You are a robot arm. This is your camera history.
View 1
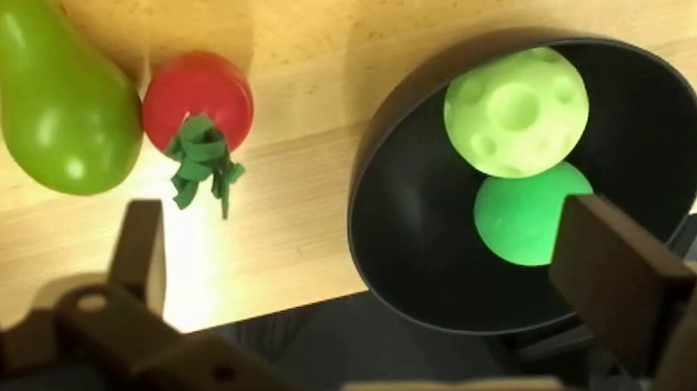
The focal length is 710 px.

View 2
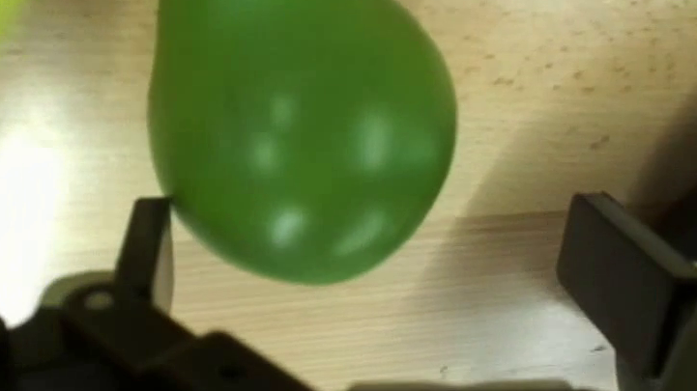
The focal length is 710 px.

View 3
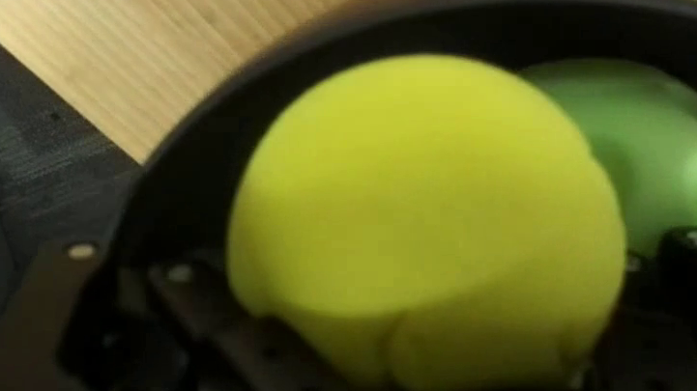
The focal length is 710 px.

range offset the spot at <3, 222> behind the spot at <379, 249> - 100 cm
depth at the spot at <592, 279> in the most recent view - 11 cm
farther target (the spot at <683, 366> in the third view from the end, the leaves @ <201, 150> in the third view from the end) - The leaves @ <201, 150> in the third view from the end
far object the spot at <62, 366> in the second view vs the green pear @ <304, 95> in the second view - The green pear @ <304, 95> in the second view
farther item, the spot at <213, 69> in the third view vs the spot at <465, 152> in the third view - The spot at <213, 69> in the third view
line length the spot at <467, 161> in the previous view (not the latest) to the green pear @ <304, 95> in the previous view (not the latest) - 10 cm
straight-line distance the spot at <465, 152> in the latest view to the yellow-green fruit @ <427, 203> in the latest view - 1 cm
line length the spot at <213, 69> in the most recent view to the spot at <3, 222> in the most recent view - 106 cm
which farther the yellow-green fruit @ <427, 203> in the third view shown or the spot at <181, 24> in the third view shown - The spot at <181, 24> in the third view shown
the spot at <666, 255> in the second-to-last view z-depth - 13 cm
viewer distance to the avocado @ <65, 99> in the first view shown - 29 cm
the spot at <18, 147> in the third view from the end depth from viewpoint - 29 cm
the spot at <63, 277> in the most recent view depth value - 11 cm
